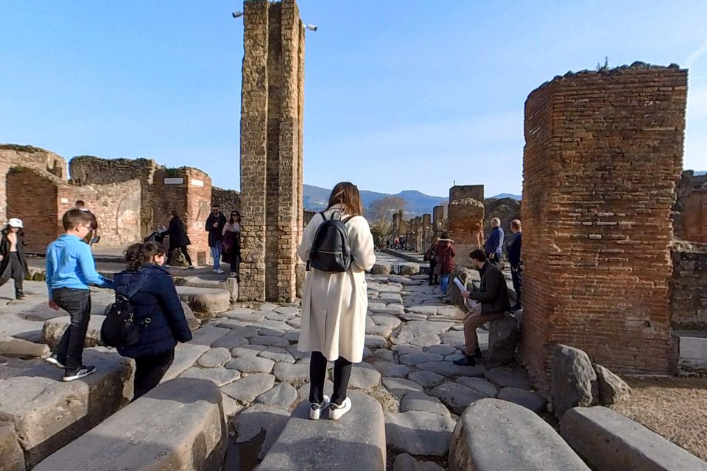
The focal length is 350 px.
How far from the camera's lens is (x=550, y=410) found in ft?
11.9

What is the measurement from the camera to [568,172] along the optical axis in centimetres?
402

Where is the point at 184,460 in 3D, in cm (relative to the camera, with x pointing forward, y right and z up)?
(211, -102, -135)

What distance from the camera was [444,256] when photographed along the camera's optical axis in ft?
30.1

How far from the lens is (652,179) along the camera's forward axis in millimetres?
3875

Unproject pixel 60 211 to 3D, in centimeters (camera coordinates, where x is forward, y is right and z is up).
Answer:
(1380, -1152, 94)

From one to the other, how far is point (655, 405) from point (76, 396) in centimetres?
513

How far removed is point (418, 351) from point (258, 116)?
570 centimetres

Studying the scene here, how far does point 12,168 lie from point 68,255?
16.5 m

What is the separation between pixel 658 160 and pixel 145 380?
18.3 feet

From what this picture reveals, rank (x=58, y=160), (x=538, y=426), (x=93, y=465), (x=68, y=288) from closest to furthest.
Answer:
(x=93, y=465), (x=538, y=426), (x=68, y=288), (x=58, y=160)

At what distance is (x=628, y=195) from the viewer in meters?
3.92

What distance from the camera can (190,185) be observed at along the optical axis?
12234 mm

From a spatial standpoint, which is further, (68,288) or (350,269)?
(68,288)

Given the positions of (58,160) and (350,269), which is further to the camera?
(58,160)

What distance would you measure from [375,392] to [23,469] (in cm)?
278

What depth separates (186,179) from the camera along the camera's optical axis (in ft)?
39.7

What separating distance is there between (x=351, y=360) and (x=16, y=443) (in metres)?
2.23

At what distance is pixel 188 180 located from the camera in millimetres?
12133

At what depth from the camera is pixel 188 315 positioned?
5.59 meters

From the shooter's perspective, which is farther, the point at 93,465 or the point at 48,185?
the point at 48,185

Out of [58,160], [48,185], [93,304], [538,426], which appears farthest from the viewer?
[58,160]

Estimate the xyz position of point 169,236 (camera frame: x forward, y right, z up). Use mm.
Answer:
(9766, -5101, -31)
